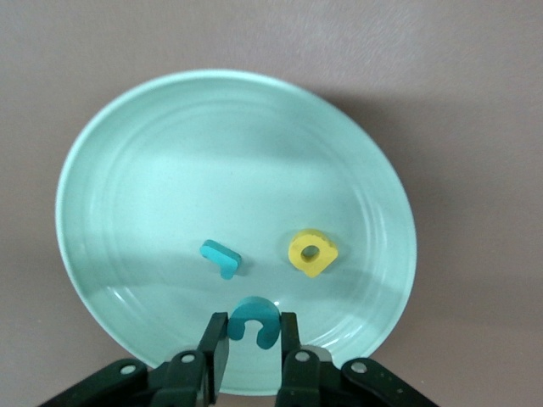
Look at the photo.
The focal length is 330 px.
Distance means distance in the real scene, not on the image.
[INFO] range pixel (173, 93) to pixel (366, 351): 17.5 centimetres
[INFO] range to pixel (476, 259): 18.9 centimetres
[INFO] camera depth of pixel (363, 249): 18.4 centimetres
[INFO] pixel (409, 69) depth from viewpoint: 15.7 centimetres
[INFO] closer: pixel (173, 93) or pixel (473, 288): pixel (173, 93)
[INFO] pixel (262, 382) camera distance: 21.5 centimetres
